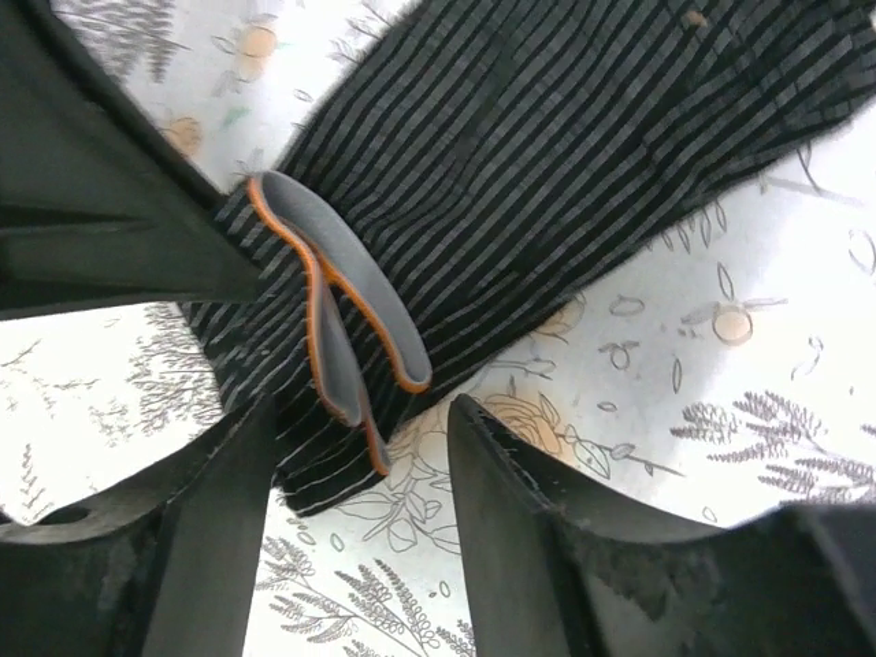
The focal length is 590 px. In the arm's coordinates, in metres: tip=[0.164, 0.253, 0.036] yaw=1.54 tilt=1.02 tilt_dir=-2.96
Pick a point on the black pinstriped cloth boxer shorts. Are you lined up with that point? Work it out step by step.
Black pinstriped cloth boxer shorts: at (538, 123)
Spot straight below the gripper: (362, 408)
Offset right in the image ≈ 0.046 m
Offset up in the image ≈ 0.077 m
Image right, in the arm's axes = (cos(yaw), sin(yaw)) = (cos(1.54), sin(1.54)) = (0.031, 1.000)
Image up, in the arm's axes = (-sin(yaw), cos(yaw)) = (-1.000, 0.031)
Move = offset right × image right + offset up × image up = 0.046 × (0.031, 1.000) + 0.077 × (-1.000, 0.031) = (-0.076, 0.048) m
New position = tip + move = (0.164, 0.253) + (-0.076, 0.048) = (0.088, 0.301) m
Length of the move = √((-0.076)² + 0.048²) = 0.090 m
Lined up (within 0.02 m)? 0.090 ≥ 0.02, so no
